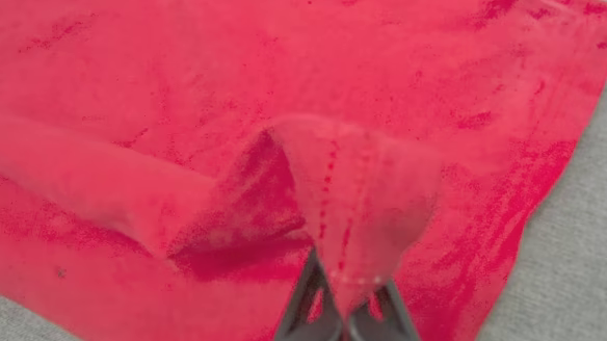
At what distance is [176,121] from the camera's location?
0.729 ft

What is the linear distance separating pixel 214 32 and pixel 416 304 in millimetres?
161

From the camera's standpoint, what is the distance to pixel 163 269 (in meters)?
0.18

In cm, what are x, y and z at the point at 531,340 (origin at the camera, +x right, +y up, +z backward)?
(7.7, -5.7, -16.1)

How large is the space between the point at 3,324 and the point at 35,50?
134 mm

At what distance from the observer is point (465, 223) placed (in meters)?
0.18

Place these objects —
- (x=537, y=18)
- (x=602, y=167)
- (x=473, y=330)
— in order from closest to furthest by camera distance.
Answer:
(x=473, y=330) < (x=602, y=167) < (x=537, y=18)

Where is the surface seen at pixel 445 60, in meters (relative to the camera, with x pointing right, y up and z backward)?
(0.064, 0.049, -0.230)

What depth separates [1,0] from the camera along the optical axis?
0.28 metres

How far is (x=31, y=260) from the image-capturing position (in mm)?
196

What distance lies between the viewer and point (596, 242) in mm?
178

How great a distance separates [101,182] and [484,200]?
0.14m

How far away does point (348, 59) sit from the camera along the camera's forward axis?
0.23 metres

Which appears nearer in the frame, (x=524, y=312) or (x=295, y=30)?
(x=524, y=312)

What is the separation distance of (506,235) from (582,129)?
6.0 cm

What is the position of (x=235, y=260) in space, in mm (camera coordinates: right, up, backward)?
(-23, -31, -175)

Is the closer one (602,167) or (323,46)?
(602,167)

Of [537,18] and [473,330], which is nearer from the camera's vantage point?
[473,330]

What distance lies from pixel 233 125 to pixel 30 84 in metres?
0.10

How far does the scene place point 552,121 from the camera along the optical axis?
0.20m

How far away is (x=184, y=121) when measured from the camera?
0.728 ft

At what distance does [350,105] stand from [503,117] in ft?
0.21

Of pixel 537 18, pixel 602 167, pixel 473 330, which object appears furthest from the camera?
pixel 537 18
